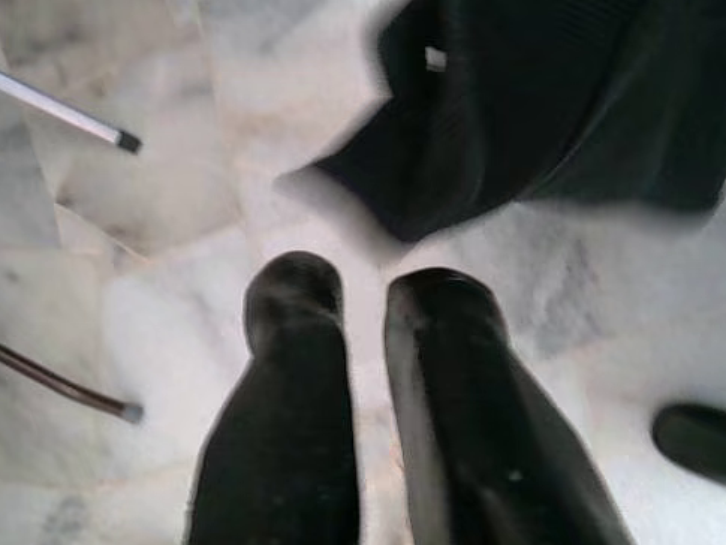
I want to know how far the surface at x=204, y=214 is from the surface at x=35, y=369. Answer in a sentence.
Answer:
It's about 30.3 cm.
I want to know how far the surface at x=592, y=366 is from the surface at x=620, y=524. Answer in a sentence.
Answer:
It's about 64.1 cm.
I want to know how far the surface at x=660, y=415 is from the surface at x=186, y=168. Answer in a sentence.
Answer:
It's about 66.0 cm.
